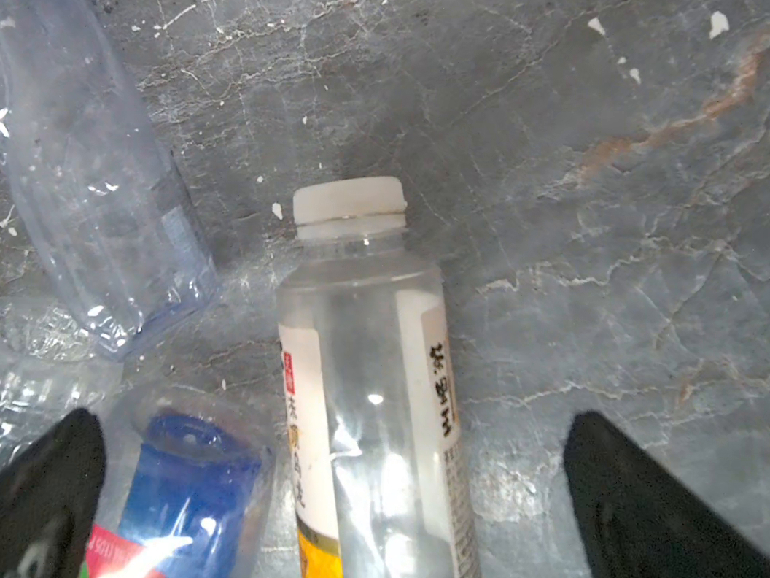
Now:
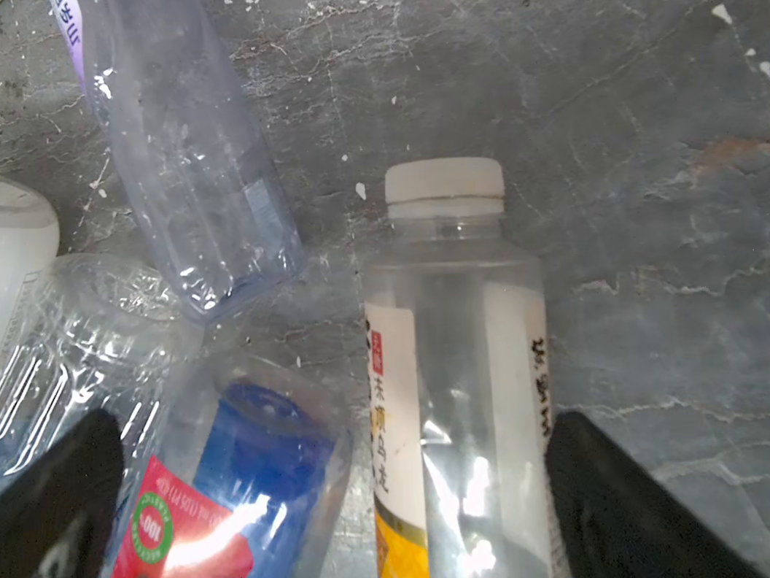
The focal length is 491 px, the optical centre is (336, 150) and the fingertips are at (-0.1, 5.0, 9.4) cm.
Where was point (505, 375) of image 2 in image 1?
[414, 380]
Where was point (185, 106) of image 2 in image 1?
[94, 139]
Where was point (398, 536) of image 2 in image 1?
[315, 548]
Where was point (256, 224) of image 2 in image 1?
[175, 251]
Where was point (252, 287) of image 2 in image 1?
[164, 319]
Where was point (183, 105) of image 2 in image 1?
[90, 138]
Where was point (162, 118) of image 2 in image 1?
[62, 156]
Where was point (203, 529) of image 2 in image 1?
[117, 569]
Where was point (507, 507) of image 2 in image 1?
[427, 502]
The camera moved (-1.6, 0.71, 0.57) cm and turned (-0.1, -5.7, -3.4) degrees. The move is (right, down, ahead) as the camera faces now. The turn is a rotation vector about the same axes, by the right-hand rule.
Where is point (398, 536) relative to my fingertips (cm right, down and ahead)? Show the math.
Same point in image 1: (315, 548)
Lens distortion: small
Without the rotation = (315, 548) rotated by (0.1, 5.7, 3.4) degrees = (340, 545)
Shift in x = 340 - 398 = -58 px
Pixels from centre = 340 - 336 = 4 px
Depth = (focal length * move right - pixels from centre * move ahead) / shift = (491 * (-1.6) - 4 * 0.57) / (-58) = (-785.6 - 2.28) / (-58) = -787.88 / (-58) = 13.6 cm
Right of the camera ≈ 1.7 cm
Down from the camera ≈ 10.0 cm
Offset = (right, down, depth) - fingertips = (1.7, 10.0, 13.6) - (-0.1, 5.0, 9.4) = (1.8, 5.0, 4.2) cm
Between the fingers? no
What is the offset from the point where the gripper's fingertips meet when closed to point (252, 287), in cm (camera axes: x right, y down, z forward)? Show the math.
Same point in image 1: (164, 319)
Lens distortion: small
Without the rotation = (164, 319) rotated by (0.1, 5.7, 3.4) degrees = (208, 304)
Shift in x = 208 - 252 = -44 px
Pixels from centre = 208 - 336 = -128 px
Depth = (focal length * move right - pixels from centre * move ahead) / shift = (491 * (-1.6) - (-128) * 0.57) / (-44) = (-785.6 - (-72.96)) / (-44) = -712.64 / (-44) = 16.2 cm
Right of the camera ≈ -2.8 cm
Down from the camera ≈ 4.2 cm
Offset = (right, down, depth) - fingertips = (-2.8, 4.2, 16.2) - (-0.1, 5.0, 9.4) = (-2.7, -0.8, 6.8) cm
Between the fingers? no
